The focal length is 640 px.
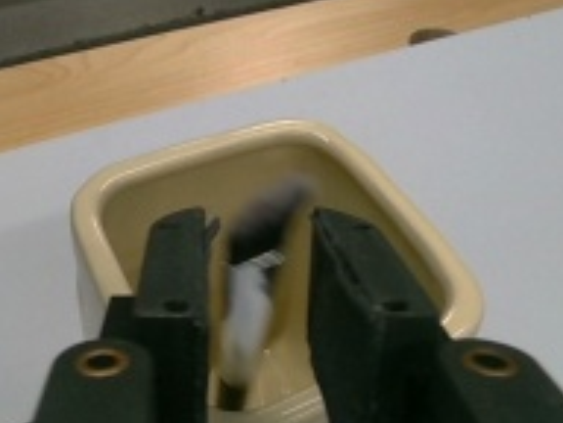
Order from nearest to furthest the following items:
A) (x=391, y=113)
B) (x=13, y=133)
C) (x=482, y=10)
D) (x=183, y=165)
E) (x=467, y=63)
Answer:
(x=183, y=165) → (x=13, y=133) → (x=391, y=113) → (x=467, y=63) → (x=482, y=10)

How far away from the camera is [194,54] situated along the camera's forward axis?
0.42 meters

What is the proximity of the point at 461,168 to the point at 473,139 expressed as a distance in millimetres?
28

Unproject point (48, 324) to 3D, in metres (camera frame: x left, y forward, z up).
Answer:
(0.094, 0.245, -0.045)

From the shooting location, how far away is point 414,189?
1.094 feet

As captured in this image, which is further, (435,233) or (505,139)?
(505,139)

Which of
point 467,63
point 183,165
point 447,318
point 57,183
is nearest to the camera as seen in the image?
point 447,318

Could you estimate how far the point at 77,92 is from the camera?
376mm

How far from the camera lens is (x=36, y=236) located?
0.27m

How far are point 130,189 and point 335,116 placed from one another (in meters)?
0.22

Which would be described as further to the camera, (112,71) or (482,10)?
(482,10)

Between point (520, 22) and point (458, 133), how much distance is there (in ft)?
0.47

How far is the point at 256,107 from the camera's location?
359 millimetres

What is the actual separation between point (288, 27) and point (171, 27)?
1.14 metres

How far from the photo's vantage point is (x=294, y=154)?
0.608 feet

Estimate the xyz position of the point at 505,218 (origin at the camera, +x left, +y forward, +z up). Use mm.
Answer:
(-108, 329, -4)

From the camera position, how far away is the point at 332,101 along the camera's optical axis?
373 mm

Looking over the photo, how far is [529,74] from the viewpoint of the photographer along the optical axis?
0.42 m

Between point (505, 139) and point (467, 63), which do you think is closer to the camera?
point (505, 139)

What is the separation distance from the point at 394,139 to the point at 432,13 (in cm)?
18.2

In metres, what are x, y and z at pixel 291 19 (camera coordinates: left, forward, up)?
(-0.006, 0.464, 0.138)

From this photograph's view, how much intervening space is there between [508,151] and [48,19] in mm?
1341

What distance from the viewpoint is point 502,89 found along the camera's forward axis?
40.5cm
